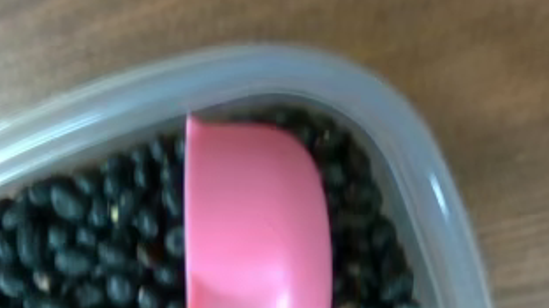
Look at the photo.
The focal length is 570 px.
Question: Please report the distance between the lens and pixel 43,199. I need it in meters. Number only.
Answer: 0.160

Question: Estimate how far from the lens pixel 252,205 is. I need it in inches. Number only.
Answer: 5.1

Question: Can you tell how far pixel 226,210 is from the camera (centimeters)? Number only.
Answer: 12.8

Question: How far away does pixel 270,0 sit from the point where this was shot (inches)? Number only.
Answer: 7.9

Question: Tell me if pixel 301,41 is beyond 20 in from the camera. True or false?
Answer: False

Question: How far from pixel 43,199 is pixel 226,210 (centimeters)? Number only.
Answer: 6.5

